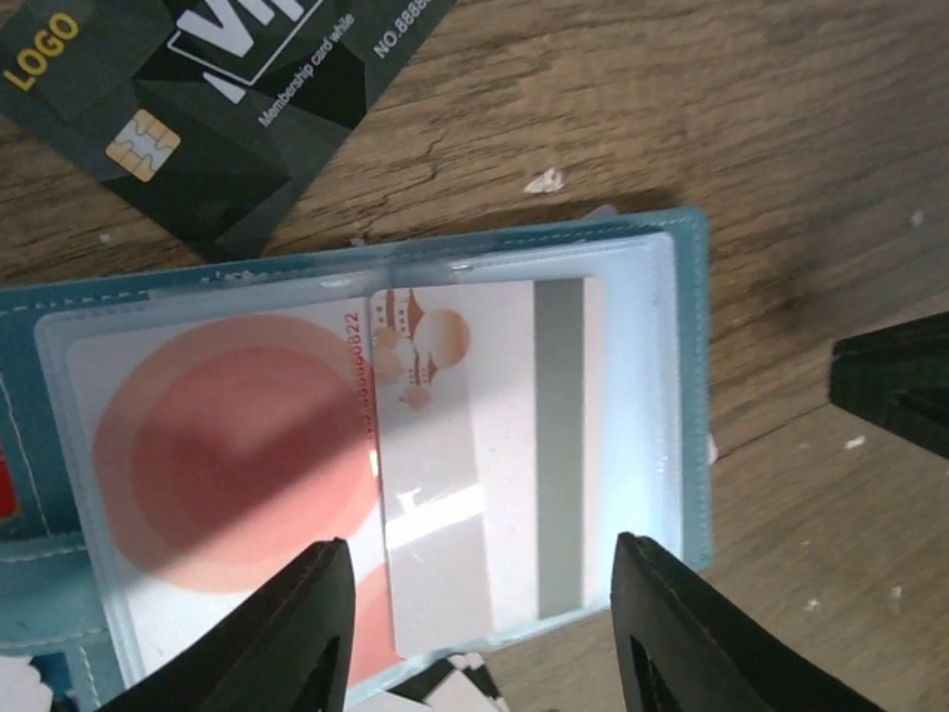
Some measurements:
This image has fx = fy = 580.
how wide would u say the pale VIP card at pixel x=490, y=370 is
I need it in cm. 5 centimeters
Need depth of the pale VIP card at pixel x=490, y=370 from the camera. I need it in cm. 13 centimeters
